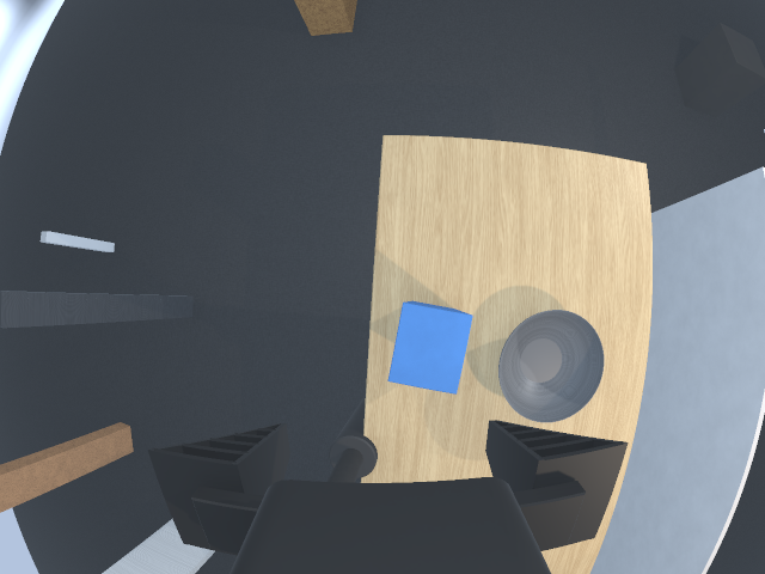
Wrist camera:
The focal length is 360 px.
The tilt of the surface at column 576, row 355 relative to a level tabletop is 41 deg.
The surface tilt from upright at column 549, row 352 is 90 deg.
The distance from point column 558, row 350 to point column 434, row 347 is 13.5 inches.
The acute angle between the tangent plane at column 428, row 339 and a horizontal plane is 0 deg.
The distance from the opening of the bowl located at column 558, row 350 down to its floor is 2.7 inches.
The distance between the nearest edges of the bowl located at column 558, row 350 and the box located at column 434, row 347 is 3.2 inches.
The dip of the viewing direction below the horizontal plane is 83 deg.
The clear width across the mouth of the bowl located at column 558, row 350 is 7.2 inches.
